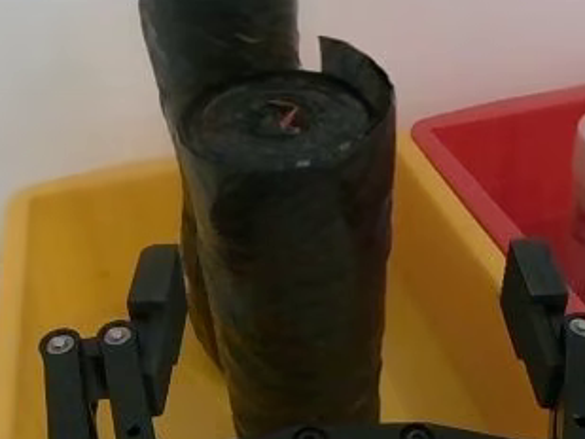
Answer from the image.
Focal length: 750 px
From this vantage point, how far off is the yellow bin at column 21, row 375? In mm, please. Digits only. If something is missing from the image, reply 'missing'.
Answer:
258
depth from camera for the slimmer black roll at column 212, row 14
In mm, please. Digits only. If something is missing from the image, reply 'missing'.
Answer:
223
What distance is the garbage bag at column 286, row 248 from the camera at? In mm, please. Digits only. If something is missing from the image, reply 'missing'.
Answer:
157
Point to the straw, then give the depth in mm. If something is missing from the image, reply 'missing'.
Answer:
missing
